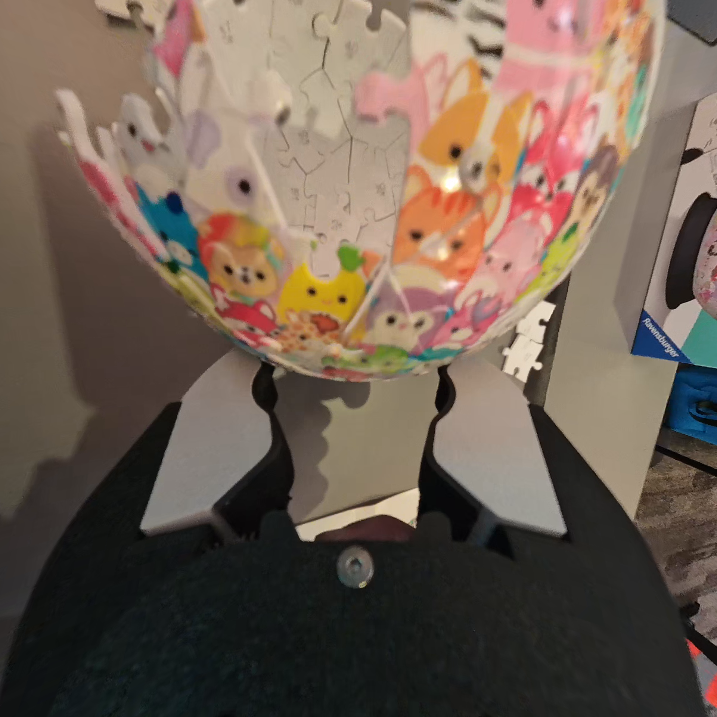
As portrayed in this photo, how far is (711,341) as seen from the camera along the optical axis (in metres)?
0.210

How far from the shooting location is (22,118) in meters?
0.116

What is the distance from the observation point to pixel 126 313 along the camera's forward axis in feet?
0.456

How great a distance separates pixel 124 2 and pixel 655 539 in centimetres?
252.0

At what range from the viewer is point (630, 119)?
0.144 feet

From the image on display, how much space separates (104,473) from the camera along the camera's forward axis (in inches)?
5.85

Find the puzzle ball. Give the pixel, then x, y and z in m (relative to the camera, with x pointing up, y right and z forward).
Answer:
(349, 194), at (0.022, -0.001, 0.041)

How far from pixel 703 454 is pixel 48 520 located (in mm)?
2410

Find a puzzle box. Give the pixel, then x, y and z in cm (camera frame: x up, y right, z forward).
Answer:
(674, 232), at (9.7, 24.3, 23.1)

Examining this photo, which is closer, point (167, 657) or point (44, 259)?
point (167, 657)

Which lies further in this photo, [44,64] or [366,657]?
[44,64]

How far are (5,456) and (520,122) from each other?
216 millimetres

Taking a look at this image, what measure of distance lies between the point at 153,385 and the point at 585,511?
6.78 inches

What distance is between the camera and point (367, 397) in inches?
7.35

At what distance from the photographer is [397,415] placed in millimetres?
196

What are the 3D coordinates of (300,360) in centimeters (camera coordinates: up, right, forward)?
(0.0, -1.2, 6.5)

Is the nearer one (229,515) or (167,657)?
(167,657)

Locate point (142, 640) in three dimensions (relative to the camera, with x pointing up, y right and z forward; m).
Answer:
(-0.039, -0.030, 0.041)

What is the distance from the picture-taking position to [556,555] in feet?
0.179
